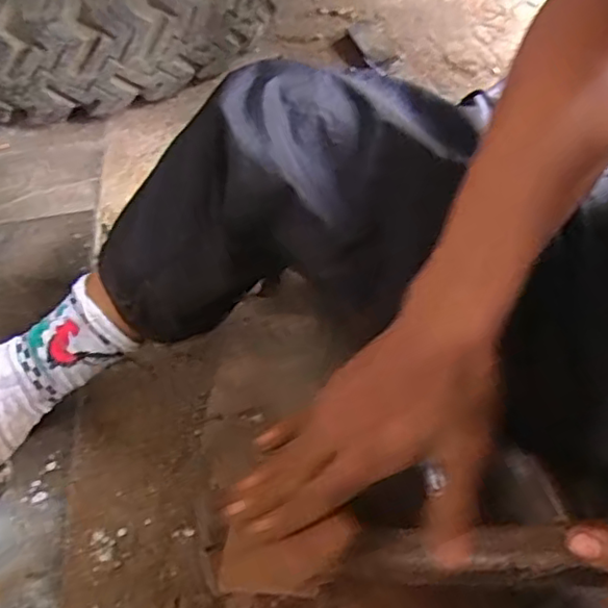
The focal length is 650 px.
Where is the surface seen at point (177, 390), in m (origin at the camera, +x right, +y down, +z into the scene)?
(-0.148, 0.100, 0.752)

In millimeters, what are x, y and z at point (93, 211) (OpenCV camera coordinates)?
(-303, -133, 904)

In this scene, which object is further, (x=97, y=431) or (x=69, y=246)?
(x=69, y=246)

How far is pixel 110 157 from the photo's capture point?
3.131 feet

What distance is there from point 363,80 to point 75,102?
588 millimetres

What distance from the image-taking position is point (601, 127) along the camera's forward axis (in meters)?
0.38

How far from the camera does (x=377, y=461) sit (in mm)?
383

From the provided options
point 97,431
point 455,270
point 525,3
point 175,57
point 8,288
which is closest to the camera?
point 455,270

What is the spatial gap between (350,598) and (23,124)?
0.89 meters

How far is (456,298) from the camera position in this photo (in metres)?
0.38

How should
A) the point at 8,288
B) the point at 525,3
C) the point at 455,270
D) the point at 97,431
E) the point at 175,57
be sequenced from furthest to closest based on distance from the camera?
the point at 525,3 > the point at 175,57 > the point at 8,288 > the point at 97,431 > the point at 455,270

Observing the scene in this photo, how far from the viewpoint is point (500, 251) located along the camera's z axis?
377mm

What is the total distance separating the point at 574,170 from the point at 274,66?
0.915ft

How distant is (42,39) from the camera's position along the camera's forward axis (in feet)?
2.83

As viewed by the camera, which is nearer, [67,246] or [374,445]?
[374,445]

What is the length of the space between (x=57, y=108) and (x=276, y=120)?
0.60 metres

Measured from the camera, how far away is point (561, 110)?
0.37 meters

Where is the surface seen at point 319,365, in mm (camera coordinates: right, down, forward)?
(11, 49, 528)

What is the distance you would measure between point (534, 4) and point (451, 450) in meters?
1.03

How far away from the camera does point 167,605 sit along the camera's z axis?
610 millimetres

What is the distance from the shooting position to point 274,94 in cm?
52.9

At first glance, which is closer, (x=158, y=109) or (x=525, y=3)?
(x=158, y=109)

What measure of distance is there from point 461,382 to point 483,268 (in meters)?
0.07
